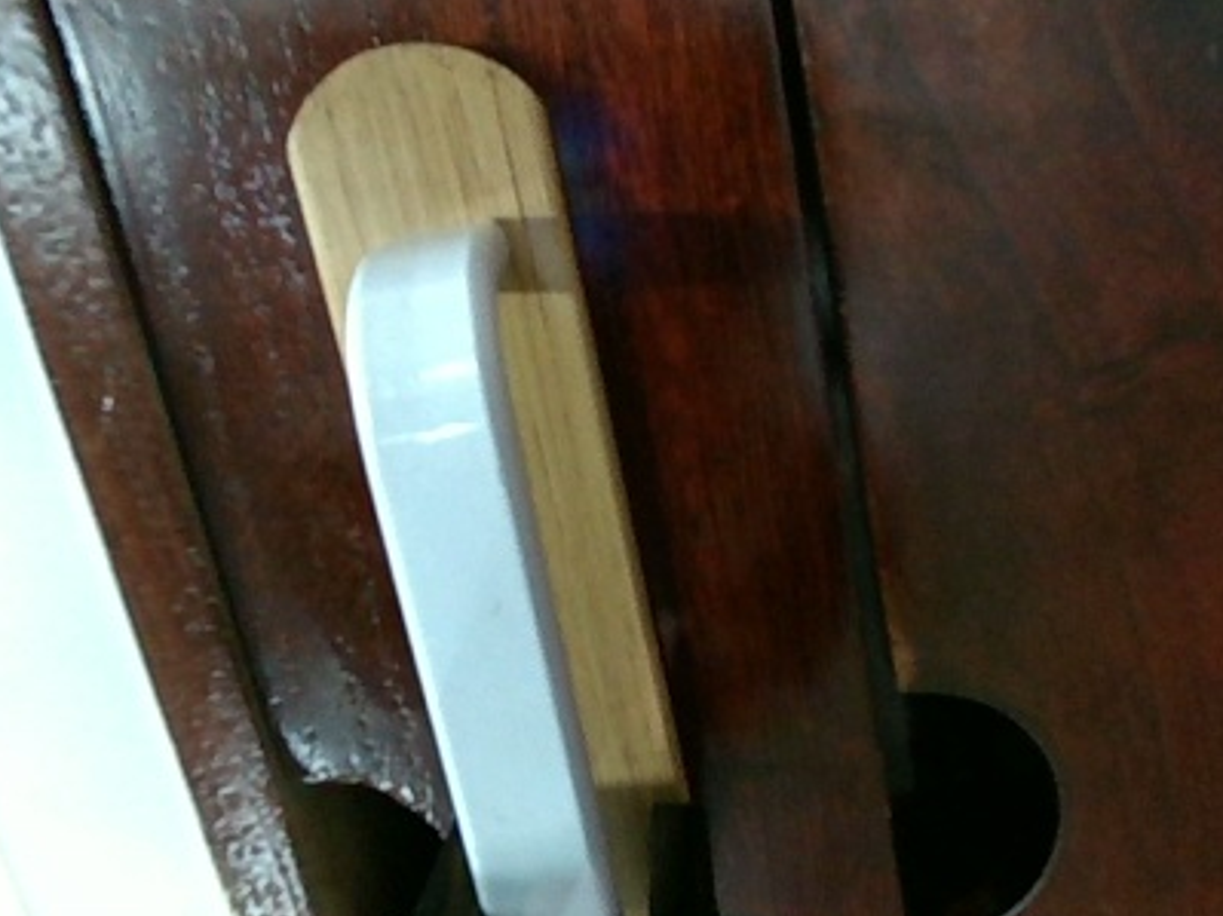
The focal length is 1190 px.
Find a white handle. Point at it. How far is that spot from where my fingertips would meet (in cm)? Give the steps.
Where the fingertips would meet: at (568, 812), depth ≈ 16.3 cm
White handle: at (424, 366), depth ≈ 11.7 cm
Forward = object depth − fingertip depth = 11.7 − 16.3 = -4.6 cm
Right of the fingertips ≈ -1.1 cm
Down from the fingertips ≈ -5.9 cm
Straight-line distance = √(forward² + right² + down²) = √((-4.6)² + (-1.1)² + (-5.9)²) = 7.6 cm
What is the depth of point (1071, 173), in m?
0.14
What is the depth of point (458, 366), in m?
0.12
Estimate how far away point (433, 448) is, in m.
0.12
